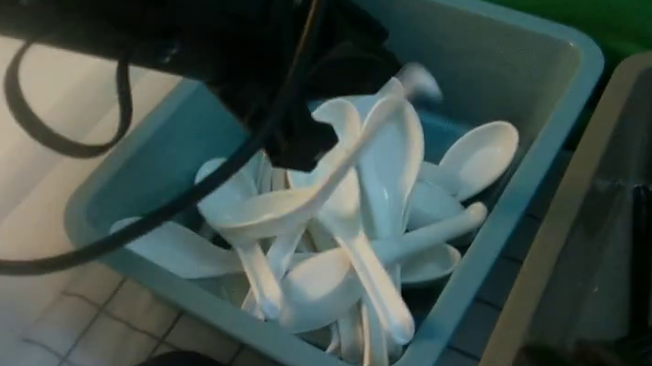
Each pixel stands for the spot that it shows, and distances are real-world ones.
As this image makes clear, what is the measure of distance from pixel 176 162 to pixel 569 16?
27.3 cm

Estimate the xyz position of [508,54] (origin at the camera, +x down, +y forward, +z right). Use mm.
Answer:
(-87, 570, 123)

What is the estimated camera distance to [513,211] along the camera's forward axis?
457 mm

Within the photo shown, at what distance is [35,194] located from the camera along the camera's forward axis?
1.456ft

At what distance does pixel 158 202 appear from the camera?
0.524m

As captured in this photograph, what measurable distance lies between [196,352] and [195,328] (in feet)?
0.077

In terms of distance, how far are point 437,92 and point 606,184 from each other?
0.146 metres

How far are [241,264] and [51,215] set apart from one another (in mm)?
116

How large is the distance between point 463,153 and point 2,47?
34.5 centimetres

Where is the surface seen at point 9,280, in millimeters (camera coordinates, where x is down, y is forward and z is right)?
(57, 470, -185)

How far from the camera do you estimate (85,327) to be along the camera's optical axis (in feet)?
1.682

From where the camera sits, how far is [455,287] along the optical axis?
426 millimetres

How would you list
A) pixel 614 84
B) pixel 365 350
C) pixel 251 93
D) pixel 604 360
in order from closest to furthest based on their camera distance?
pixel 604 360
pixel 251 93
pixel 365 350
pixel 614 84

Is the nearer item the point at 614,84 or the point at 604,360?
the point at 604,360

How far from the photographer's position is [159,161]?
0.519 meters

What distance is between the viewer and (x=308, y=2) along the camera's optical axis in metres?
0.339

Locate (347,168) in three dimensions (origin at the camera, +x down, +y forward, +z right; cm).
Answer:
(-0.9, 49.8, 1.3)

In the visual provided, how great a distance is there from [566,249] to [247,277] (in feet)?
0.591

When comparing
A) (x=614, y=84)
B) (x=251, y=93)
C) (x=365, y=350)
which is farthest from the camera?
(x=614, y=84)

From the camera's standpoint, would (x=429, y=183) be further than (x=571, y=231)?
Yes

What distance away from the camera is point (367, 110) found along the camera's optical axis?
1.723 ft

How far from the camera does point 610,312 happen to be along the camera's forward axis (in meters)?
0.511

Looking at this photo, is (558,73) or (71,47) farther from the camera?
(558,73)
